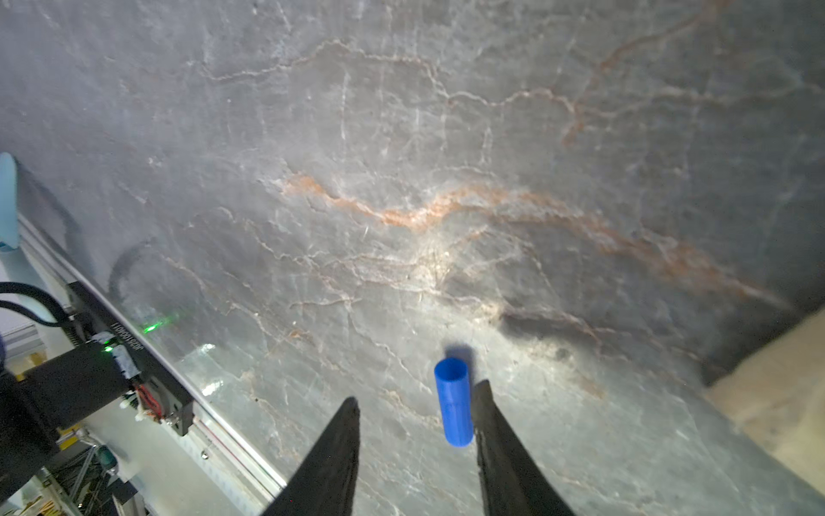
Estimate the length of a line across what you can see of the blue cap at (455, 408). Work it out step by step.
Real size: about 3.7 cm
Edge pixels: (449, 357), (460, 447)
Size in the image = sqrt((460 - 449)^2 + (447 - 357)^2) = 91 px
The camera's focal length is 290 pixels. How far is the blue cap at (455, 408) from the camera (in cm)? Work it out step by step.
Distance from the camera = focal length * real size / size in the image = 290 * 3.7 / 91 = 11.8 cm
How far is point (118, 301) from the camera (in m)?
0.286
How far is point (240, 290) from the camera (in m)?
0.182
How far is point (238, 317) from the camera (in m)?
0.194
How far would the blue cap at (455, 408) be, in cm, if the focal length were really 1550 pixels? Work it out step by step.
Distance from the camera = focal length * real size / size in the image = 1550 * 3.7 / 91 = 63.0 cm
